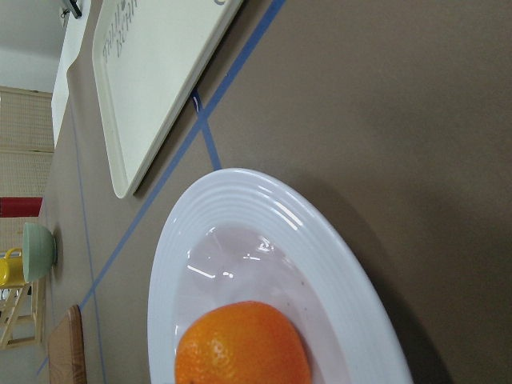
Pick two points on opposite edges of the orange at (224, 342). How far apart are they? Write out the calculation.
True size ≈ 6.1 cm
Endpoints: (179, 342), (302, 342)
Size in pixels = 302 − 179 = 123 px
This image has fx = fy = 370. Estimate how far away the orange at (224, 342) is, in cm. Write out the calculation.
Distance = focal length × true size / size in pixels = 370 × 6.1 / 123 = 18.3 cm
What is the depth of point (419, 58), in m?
0.149
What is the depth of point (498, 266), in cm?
12.5
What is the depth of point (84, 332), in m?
0.618
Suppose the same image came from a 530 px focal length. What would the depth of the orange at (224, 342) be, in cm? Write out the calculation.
Distance = focal length × true size / size in pixels = 530 × 6.1 / 123 = 26.3 cm
